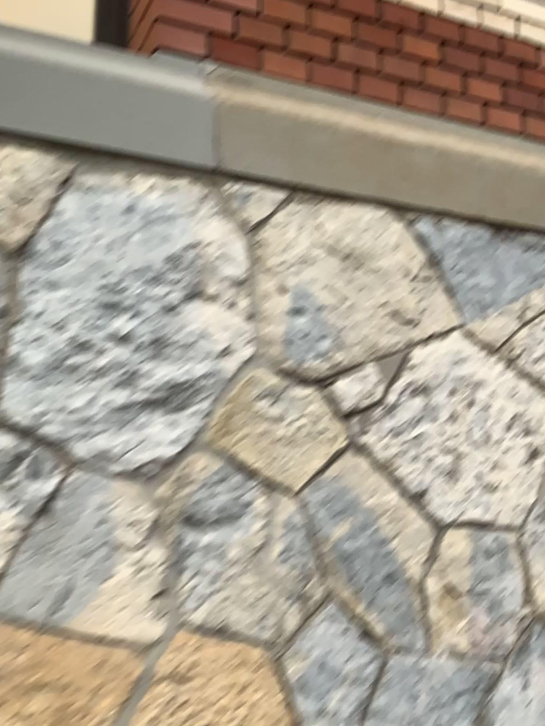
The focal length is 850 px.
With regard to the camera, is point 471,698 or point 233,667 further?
point 471,698

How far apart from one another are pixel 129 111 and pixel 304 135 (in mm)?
404

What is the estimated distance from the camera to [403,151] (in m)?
2.01

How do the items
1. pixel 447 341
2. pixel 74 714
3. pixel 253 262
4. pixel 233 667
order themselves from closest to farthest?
pixel 74 714, pixel 233 667, pixel 253 262, pixel 447 341

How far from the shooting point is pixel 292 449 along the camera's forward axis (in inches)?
68.7

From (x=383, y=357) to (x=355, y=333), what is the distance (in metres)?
0.08

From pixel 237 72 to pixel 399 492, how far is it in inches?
41.3

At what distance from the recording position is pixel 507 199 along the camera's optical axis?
2.12 m

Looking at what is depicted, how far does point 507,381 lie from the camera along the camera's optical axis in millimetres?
2016

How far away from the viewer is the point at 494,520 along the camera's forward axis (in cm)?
193

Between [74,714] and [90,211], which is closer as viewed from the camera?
[74,714]

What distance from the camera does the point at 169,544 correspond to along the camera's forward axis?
1596mm

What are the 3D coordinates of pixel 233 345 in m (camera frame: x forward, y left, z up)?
(1.73, 0.08, 0.03)

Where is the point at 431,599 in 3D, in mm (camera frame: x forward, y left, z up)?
(1816, -345, -513)

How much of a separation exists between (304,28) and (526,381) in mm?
1016

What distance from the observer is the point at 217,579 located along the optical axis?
5.33 ft

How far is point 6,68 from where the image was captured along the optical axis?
165cm

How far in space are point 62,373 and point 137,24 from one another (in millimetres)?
871

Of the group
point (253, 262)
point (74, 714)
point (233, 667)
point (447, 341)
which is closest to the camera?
point (74, 714)

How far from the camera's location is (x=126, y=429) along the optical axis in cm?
161

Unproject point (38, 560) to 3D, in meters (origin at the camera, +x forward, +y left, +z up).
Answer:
(1.49, 0.41, -0.35)

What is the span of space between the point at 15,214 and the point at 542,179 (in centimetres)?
133

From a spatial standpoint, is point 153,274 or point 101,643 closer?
point 101,643
